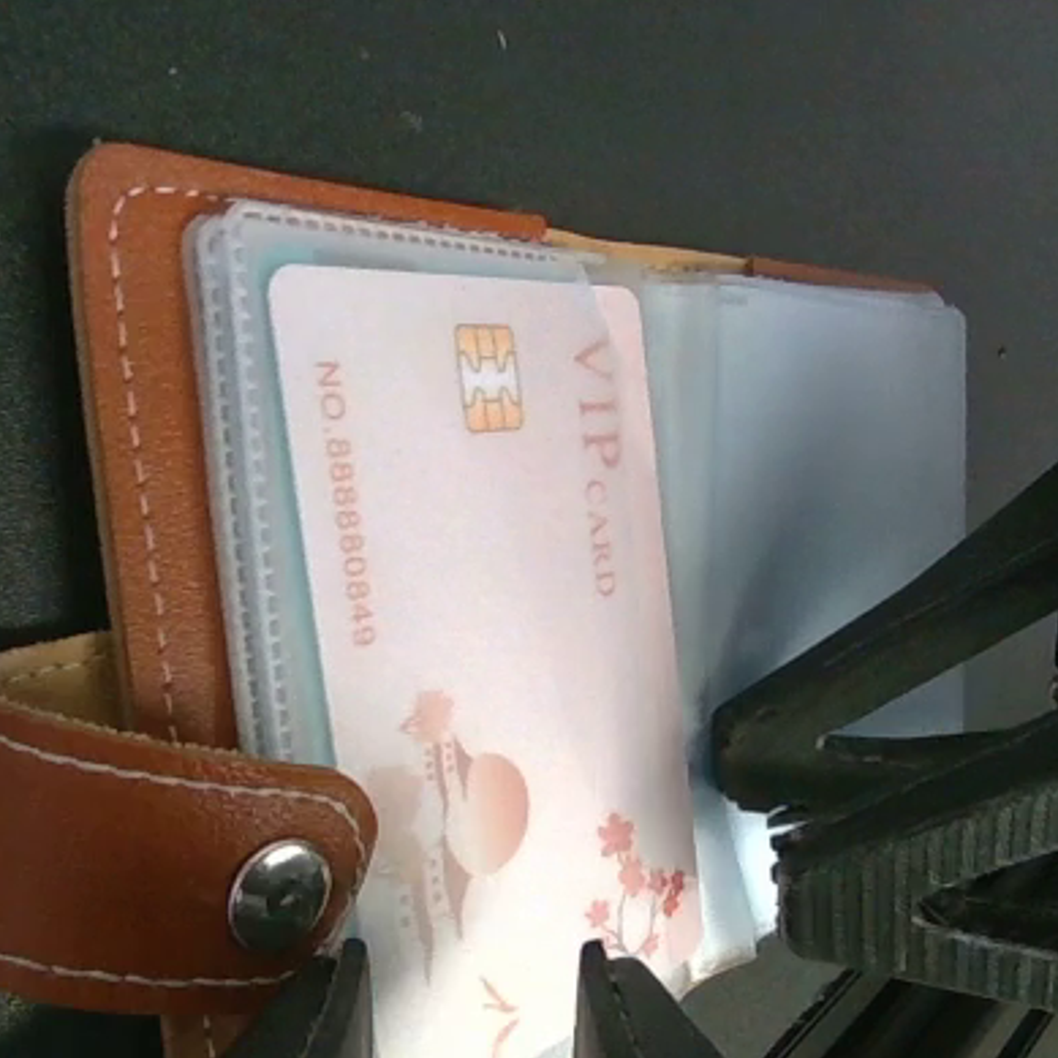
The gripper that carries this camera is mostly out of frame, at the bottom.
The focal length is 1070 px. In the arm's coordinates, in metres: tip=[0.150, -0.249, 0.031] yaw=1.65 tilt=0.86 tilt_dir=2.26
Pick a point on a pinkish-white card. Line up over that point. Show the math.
Pinkish-white card: at (469, 414)
Where the gripper would land: (380, 975)
Gap right in the picture ≈ 0.012 m
Gap up in the picture ≈ 0.057 m
Picture right, in the arm's axes = (cos(yaw), sin(yaw)) = (cos(1.65), sin(1.65)) = (-0.079, 0.997)
Picture up, in the arm's axes = (-sin(yaw), cos(yaw)) = (-0.997, -0.079)
Move = gap right × picture right + gap up × picture up = 0.012 × (-0.079, 0.997) + 0.057 × (-0.997, -0.079) = (-0.058, 0.007) m
New position = tip + move = (0.150, -0.249) + (-0.058, 0.007) = (0.092, -0.242) m
Distance to move = √((-0.058)² + 0.007²) = 0.058 m
Lined up before the move (within 0.02 m)? 0.058 ≥ 0.02, so no
